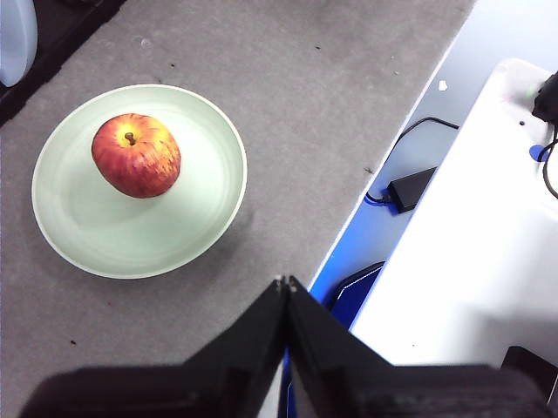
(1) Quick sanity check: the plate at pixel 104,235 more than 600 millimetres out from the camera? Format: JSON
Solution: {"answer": false}
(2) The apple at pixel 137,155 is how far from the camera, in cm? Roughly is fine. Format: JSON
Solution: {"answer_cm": 34}
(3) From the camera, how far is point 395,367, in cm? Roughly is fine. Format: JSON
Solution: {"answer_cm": 6}
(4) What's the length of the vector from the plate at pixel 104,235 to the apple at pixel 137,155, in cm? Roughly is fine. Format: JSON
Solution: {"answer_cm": 9}
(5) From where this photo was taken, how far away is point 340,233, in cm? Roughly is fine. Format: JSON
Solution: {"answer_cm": 39}
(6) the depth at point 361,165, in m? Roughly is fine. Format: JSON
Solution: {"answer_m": 0.41}
